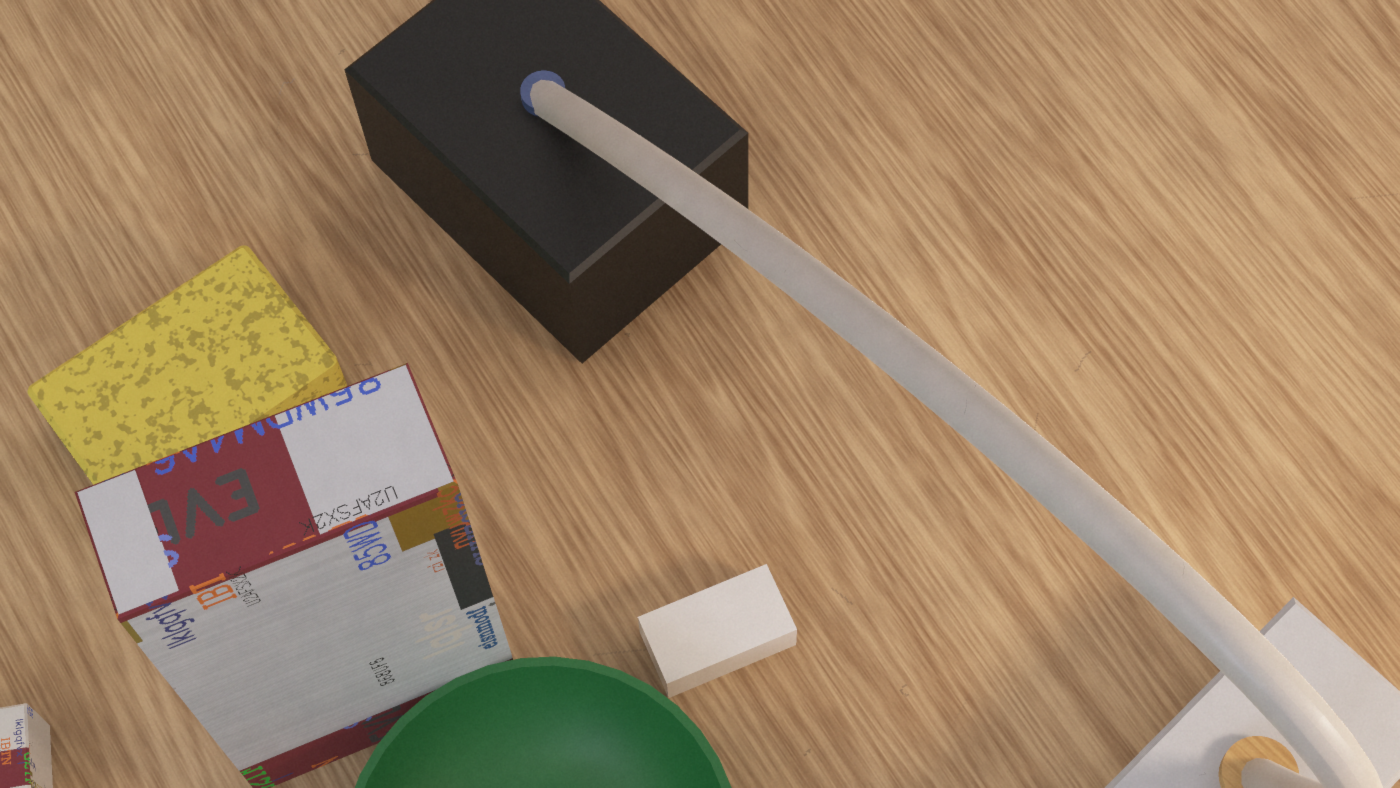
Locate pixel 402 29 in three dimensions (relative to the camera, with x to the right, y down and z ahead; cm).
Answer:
(-10.2, -12.5, 77.8)

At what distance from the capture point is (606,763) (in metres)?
0.732

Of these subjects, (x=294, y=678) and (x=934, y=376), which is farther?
(x=294, y=678)

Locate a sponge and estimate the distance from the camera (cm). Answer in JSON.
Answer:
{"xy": [187, 370], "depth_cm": 76.6}

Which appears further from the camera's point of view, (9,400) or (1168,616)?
(9,400)

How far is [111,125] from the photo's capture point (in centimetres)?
84.1

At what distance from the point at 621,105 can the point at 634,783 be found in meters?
0.224

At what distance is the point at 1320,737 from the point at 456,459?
35.1 centimetres

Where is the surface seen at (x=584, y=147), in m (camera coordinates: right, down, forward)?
(-0.038, -0.082, 0.757)

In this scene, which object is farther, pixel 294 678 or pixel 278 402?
pixel 278 402

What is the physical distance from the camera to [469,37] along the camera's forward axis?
77.6 cm

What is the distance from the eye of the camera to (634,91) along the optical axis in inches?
30.15

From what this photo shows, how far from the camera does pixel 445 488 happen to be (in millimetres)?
587

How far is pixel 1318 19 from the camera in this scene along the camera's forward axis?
0.850 m

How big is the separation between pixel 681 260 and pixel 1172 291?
174 mm

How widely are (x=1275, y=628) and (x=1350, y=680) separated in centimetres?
2.7

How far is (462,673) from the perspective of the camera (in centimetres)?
71.7

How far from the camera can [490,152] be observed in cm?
75.7
